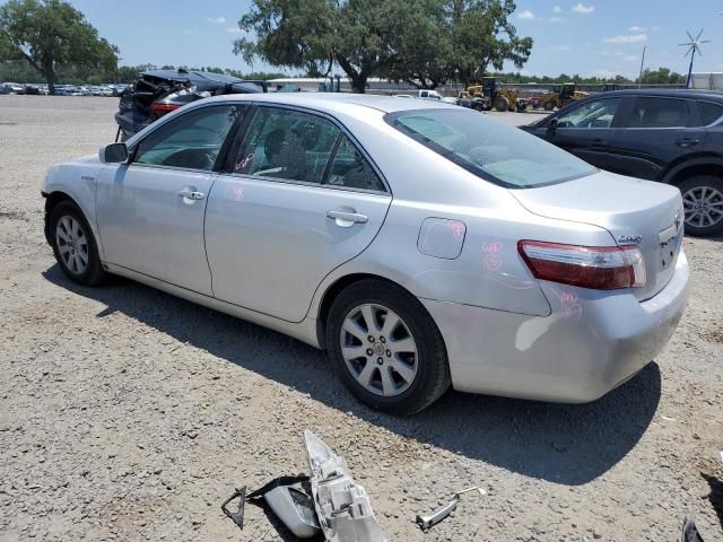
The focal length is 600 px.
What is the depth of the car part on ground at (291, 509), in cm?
238.9
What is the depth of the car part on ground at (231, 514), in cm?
248.8
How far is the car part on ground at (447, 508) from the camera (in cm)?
245.9
